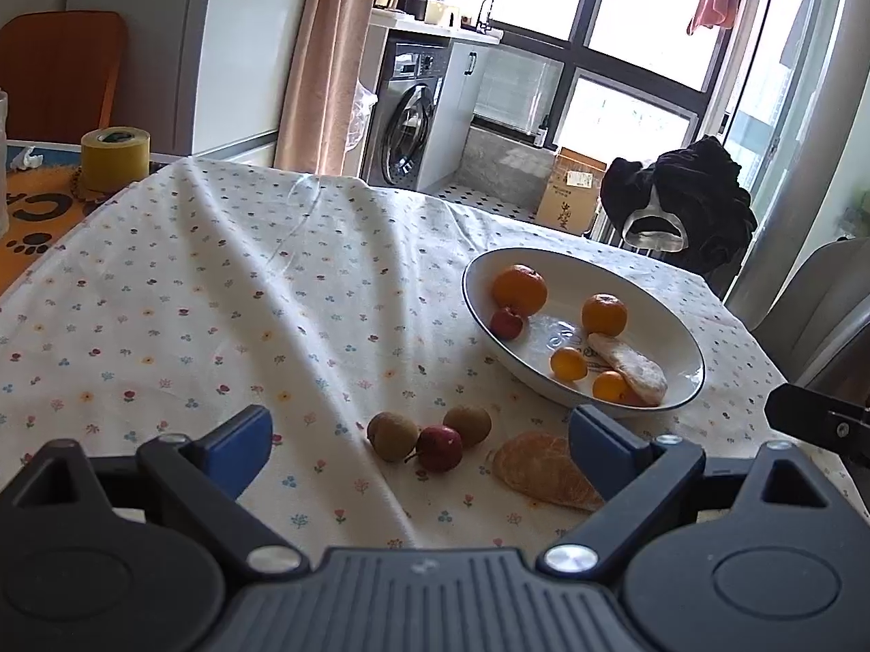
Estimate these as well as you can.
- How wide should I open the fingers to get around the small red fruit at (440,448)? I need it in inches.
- 1.0 in
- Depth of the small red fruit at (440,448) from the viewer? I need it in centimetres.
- 26.2 cm
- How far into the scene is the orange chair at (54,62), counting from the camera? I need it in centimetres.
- 81.1 cm
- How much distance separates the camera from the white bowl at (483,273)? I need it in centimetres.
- 41.4 cm
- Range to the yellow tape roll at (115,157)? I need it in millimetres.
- 443 mm
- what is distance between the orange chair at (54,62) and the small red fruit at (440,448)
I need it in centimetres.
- 114.8 cm
